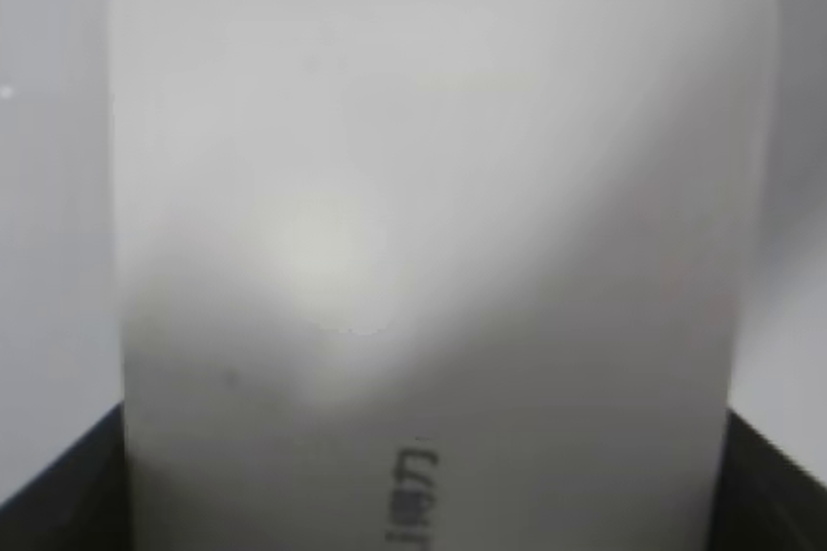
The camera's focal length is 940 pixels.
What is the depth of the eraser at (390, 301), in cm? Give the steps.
True span ≈ 6.0 cm
Edges: (119, 301), (737, 301)
Span in pixels = 737 − 119 = 618 px
Distance = focal length × true span / span in pixels = 940 × 6.0 / 618 = 9.1 cm
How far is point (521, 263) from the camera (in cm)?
8.9
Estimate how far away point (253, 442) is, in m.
0.09
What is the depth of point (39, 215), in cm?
25.8
